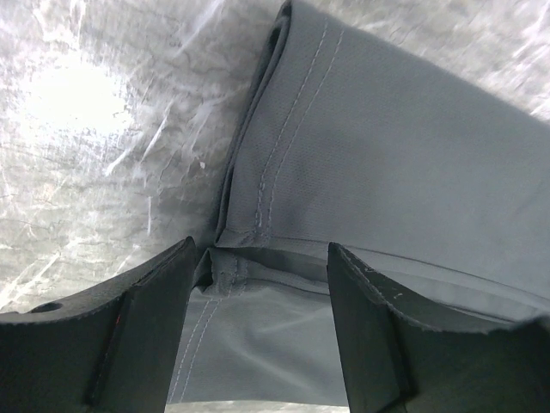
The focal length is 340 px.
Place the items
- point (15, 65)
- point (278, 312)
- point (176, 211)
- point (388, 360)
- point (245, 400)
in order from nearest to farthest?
point (388, 360), point (15, 65), point (176, 211), point (278, 312), point (245, 400)

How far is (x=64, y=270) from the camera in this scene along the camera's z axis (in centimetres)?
15.8

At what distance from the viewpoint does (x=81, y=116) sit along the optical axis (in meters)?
0.13

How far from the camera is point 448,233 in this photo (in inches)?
7.61

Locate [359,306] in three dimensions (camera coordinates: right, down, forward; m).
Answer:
(0.025, 0.028, 0.096)

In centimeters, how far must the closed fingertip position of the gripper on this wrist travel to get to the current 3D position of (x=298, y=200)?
2.9

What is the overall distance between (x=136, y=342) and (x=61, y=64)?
0.10 m

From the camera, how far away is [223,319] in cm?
19.2

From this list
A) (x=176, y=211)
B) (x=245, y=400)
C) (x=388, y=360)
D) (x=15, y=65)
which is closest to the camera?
(x=388, y=360)

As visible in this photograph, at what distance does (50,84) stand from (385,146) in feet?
0.45

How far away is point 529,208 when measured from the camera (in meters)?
0.20

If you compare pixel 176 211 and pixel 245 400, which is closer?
pixel 176 211

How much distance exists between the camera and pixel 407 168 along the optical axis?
0.17 meters

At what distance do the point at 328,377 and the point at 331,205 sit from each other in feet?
0.48

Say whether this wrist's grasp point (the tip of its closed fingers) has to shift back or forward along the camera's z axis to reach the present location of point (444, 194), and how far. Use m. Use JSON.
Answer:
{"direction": "forward", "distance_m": 0.029}

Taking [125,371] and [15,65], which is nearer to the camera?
[125,371]

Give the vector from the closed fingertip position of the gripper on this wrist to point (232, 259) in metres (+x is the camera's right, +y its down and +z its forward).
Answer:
(-0.013, 0.006, 0.009)

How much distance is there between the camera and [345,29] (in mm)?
123

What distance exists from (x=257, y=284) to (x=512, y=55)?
0.508ft

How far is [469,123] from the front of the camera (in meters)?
0.16

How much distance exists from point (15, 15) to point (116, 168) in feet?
0.19

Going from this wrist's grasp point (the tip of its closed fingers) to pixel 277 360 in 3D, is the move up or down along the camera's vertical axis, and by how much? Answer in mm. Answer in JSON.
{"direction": "down", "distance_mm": 82}

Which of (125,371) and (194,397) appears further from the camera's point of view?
(194,397)

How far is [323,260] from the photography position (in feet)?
0.59

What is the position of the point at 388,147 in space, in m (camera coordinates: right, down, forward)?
(0.054, -0.029, 0.157)

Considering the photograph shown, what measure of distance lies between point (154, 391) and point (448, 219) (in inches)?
6.58

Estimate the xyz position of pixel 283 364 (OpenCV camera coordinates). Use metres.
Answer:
(0.006, 0.104, 0.224)
